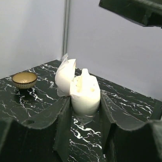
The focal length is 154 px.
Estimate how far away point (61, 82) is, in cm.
12.7
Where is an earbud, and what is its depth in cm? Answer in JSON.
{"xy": [85, 75], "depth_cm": 13.0}
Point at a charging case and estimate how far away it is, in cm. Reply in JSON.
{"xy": [86, 97], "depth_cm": 11.4}
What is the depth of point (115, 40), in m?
0.88
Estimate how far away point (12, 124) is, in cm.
3.4
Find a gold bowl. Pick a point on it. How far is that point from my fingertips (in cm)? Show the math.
Where the fingertips would meet: at (85, 95), depth ≈ 14.9 cm
Gold bowl: at (24, 80), depth ≈ 72.3 cm
Ahead = object depth - fingertip depth = 72.3 - 14.9 = 57.4 cm
Right of the fingertips ≈ -29.4 cm
Down from the fingertips ≈ 0.5 cm
Distance = sqrt(ahead^2 + right^2 + down^2) = sqrt(57.4^2 + (-29.4)^2 + 0.5^2) = 64.5 cm
